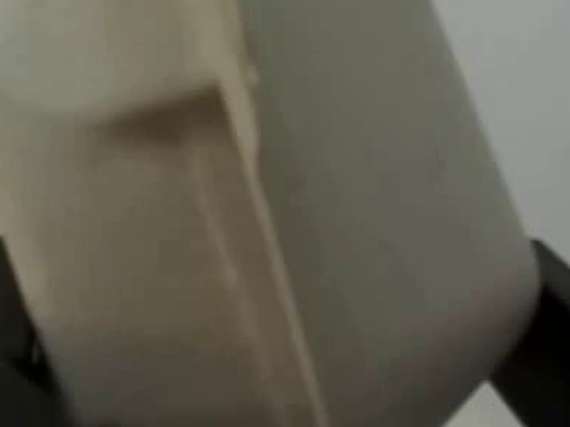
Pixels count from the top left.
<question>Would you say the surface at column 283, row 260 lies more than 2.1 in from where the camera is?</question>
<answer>yes</answer>
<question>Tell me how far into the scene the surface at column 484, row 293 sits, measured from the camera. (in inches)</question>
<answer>5.7 in</answer>
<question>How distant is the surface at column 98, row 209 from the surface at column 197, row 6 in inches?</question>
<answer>1.1 in</answer>
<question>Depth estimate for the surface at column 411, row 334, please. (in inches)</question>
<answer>5.2 in</answer>
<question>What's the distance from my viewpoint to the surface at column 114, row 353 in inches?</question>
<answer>5.1 in</answer>
